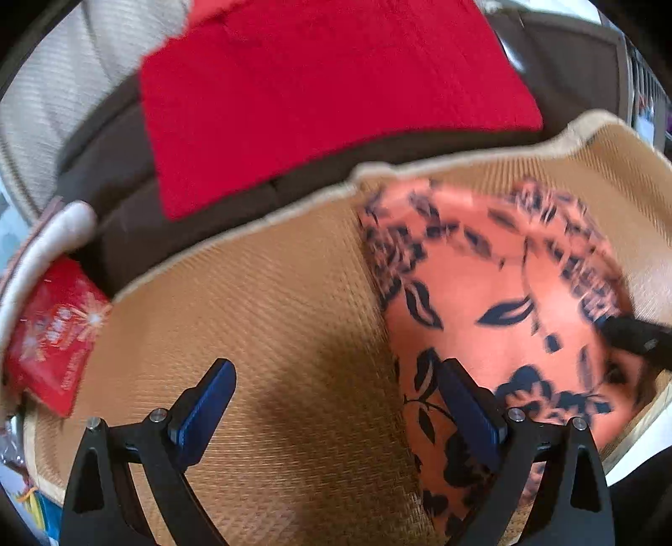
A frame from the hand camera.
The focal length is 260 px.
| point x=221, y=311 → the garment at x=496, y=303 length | 31 centimeters |
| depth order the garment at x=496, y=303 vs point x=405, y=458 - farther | point x=405, y=458 |
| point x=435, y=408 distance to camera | 11 centimeters |
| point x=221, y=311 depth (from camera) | 32 centimeters |
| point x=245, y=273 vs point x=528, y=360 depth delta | 25 centimeters |
